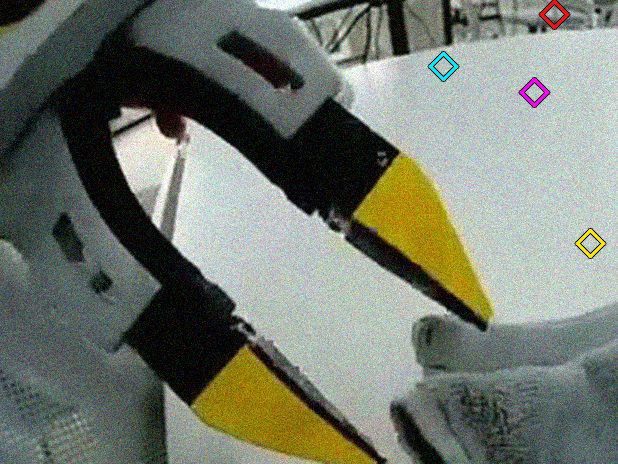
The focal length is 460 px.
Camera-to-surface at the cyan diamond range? 57.6 cm
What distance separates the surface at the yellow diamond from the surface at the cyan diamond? 42.2 cm
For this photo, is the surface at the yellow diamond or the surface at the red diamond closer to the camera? The surface at the yellow diamond
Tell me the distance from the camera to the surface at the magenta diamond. 43.2 cm
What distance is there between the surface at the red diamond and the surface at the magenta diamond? 276.3 cm
